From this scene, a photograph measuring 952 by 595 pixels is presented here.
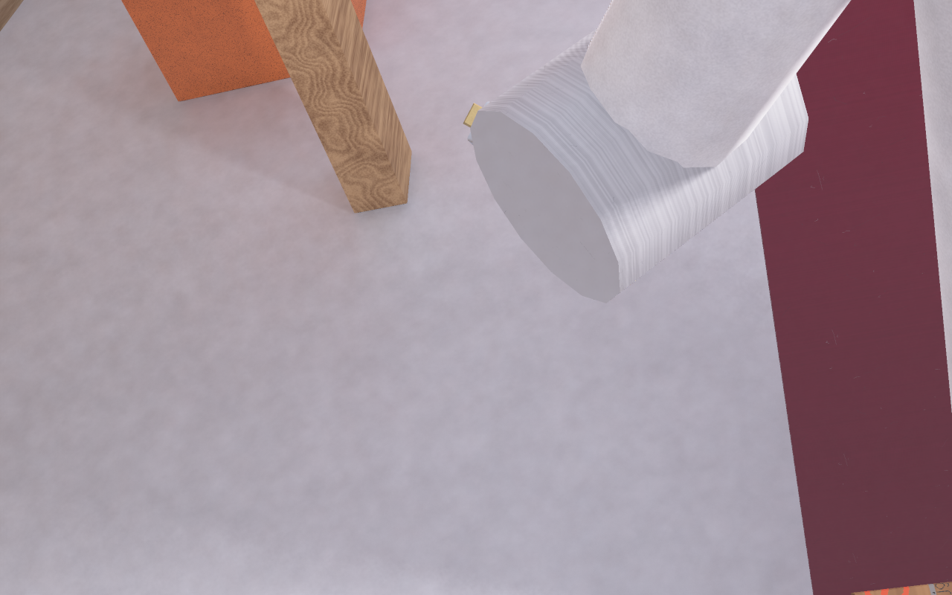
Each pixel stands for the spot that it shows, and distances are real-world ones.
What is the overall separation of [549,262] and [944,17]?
16.3cm

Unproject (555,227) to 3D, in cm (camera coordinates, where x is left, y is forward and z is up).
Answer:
(-2.6, 39.9, 2.3)

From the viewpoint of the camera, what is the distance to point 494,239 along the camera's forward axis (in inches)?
82.21

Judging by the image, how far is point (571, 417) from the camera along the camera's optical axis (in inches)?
70.38

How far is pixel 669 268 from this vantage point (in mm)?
1934

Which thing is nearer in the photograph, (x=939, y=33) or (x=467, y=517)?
(x=939, y=33)

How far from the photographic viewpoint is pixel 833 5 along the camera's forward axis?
0.32 m

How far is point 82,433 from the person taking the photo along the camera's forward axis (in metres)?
2.04

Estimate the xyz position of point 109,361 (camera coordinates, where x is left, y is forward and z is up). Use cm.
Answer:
(64.2, 214.2, -11.3)

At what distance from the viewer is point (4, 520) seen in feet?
6.41

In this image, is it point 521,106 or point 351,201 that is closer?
point 521,106

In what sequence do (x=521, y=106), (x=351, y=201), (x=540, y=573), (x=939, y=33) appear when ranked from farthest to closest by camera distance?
1. (x=351, y=201)
2. (x=540, y=573)
3. (x=521, y=106)
4. (x=939, y=33)

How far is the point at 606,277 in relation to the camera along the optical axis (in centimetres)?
38.8

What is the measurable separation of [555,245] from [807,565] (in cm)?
124.0

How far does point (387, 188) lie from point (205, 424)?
1.736 ft

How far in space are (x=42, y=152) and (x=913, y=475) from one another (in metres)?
2.06

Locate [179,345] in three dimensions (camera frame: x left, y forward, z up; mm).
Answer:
(515, 2122, -83)

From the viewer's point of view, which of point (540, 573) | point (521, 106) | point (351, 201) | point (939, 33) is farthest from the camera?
point (351, 201)

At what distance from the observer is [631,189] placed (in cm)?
36.7

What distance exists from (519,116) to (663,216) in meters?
0.05

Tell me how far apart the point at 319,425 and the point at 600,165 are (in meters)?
1.59

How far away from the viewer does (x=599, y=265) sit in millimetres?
387
